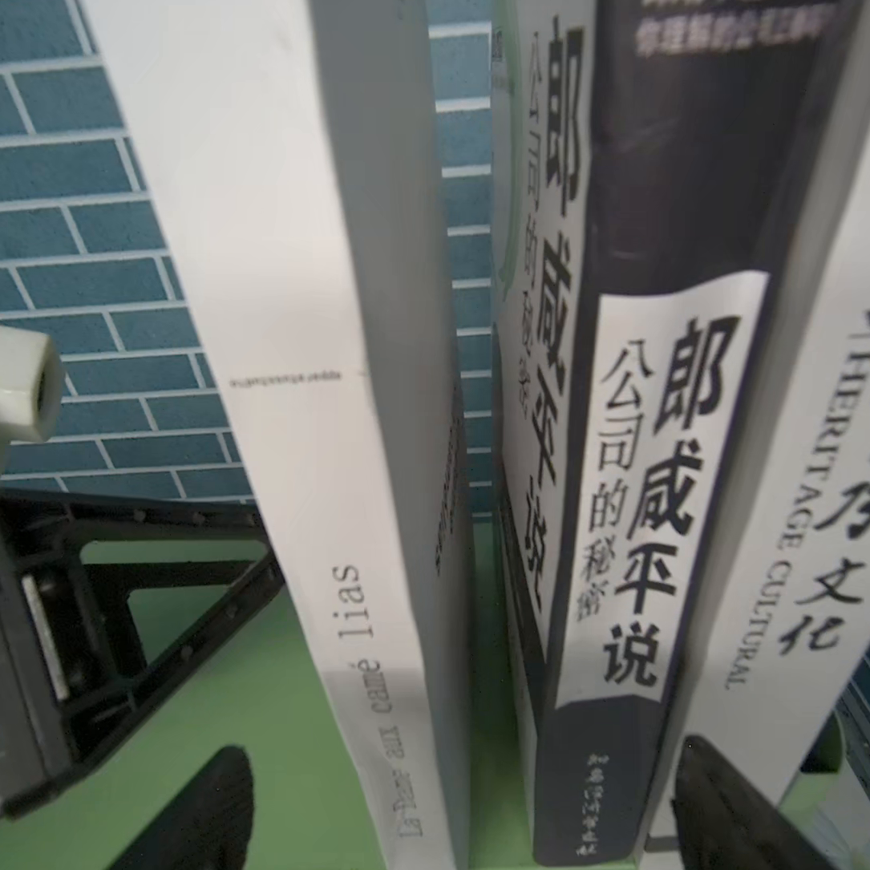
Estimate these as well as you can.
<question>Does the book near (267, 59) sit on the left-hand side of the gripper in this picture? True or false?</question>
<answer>true</answer>
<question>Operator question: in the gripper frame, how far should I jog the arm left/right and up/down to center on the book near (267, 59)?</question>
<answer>left by 2.0 cm and up by 9.8 cm</answer>
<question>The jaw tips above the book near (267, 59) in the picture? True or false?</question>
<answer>false</answer>
